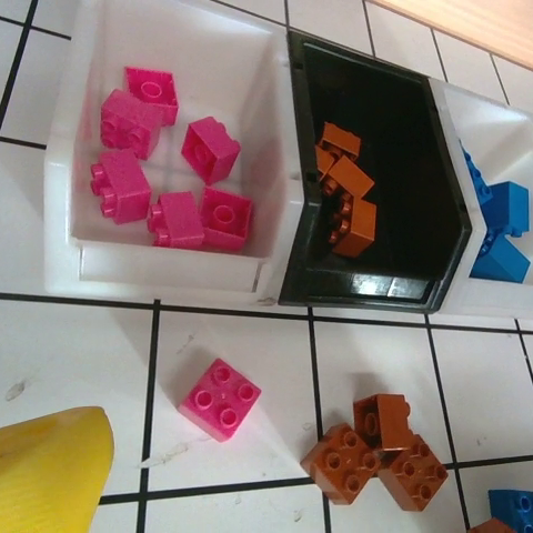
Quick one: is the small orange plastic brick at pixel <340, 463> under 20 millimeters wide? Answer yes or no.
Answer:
No
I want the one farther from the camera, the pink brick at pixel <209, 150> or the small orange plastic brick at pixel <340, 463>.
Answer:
The more distant is the pink brick.
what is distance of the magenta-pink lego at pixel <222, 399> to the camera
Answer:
234 millimeters, roughly.
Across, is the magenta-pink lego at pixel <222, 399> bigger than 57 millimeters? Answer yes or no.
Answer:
No
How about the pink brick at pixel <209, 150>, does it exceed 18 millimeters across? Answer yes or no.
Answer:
Yes
